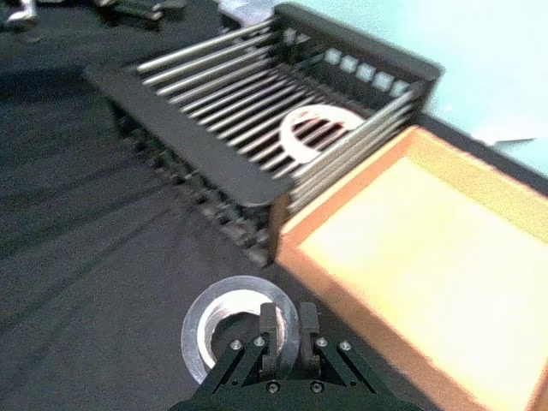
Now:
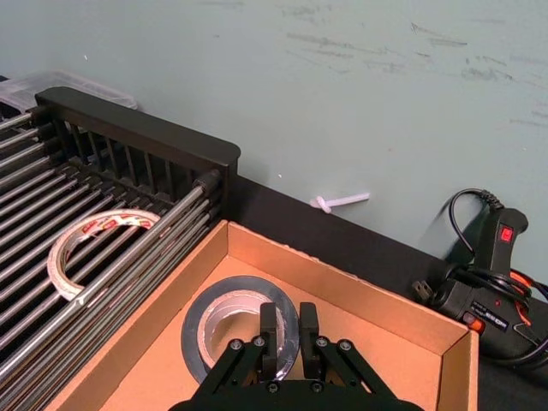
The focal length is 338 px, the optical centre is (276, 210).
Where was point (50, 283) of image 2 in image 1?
[280, 145]
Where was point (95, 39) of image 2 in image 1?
out of view
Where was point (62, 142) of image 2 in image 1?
[279, 49]
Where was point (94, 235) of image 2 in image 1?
[303, 122]
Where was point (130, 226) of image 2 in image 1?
[328, 121]
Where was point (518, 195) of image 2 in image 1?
out of view
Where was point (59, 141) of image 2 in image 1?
[277, 48]
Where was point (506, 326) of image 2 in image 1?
out of view
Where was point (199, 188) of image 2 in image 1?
[410, 93]
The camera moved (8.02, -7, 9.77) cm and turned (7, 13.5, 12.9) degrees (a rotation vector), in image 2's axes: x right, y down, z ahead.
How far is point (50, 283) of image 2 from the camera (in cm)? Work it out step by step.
In image 1: (280, 145)
Lens distortion: small
Corrected for the turn = (280, 145) rotated by (-7, -13.5, -12.9) degrees = (190, 195)
Parallax in x = 190 - 50 = 140 px
Pixels from centre = 190 - 276 = -86 px
Depth = (focal length * move right - pixels from centre * move ahead) / parallax = (338 * 8.02 - (-86) * 9.77) / 140 = (2710.76 - (-840.22)) / 140 = 3550.98 / 140 = 25.4 cm
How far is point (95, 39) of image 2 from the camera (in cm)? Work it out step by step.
In image 1: out of view, so can't triangulate
Depth ≈ 39.9 cm
